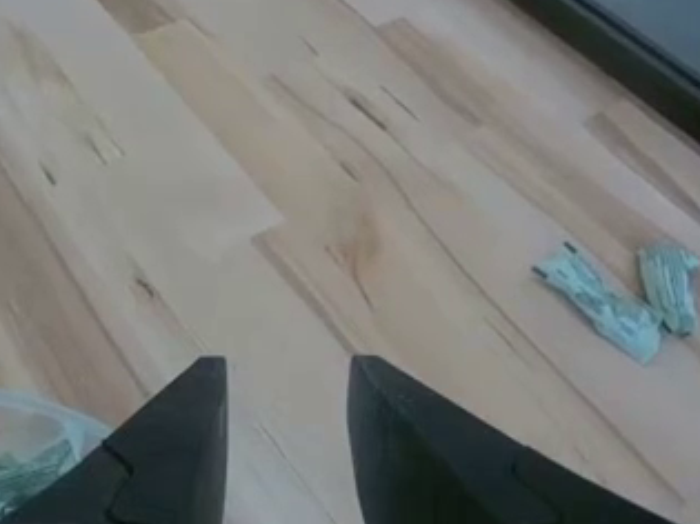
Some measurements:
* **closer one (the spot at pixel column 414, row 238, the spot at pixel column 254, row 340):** spot at pixel column 254, row 340
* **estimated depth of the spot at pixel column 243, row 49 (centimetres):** 39.9
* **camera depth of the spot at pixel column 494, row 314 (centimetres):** 32.8
